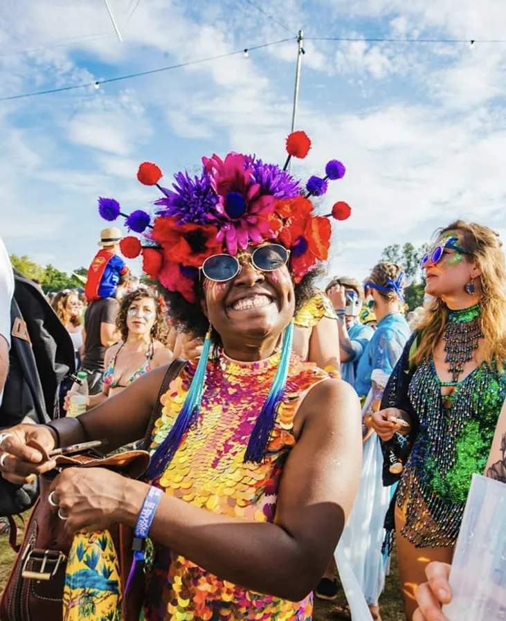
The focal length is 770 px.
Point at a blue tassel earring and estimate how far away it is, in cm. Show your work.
Position in the image: (182, 417)
Opposite edges: (151, 479), (211, 325)
Apparent size = √((211 - 151)² + (479 - 325)²) = 165 px
True size ≈ 23.8 cm
Distance from the camera = focal length × true size / apparent size = 770 × 23.8 / 165 = 111.1 cm
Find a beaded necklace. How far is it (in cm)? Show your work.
Position in the image: (459, 345)
Opposite edges: (446, 408), (468, 308)
Apparent size = √((468 - 446)² + (408 - 308)²) = 102 px
True size ≈ 21.5 cm
Distance from the camera = focal length × true size / apparent size = 770 × 21.5 / 102 = 162.3 cm
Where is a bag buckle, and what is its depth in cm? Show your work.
Position in the image: (44, 565)
Opposite edges: (21, 574), (64, 554)
Apparent size = √((64 - 21)² + (574 - 554)²) = 47 px
True size ≈ 6.1 cm
Distance from the camera = focal length × true size / apparent size = 770 × 6.1 / 47 = 99.9 cm
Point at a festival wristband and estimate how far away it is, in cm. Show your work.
Position in the image: (142, 531)
Opposite edges: (126, 592), (155, 488)
Apparent size = √((155 - 126)² + (592 - 488)²) = 108 px
True size ≈ 13.1 cm
Distance from the camera = focal length × true size / apparent size = 770 × 13.1 / 108 = 93.4 cm
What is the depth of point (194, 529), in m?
0.925
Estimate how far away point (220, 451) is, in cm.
105.4
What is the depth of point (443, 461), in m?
1.524
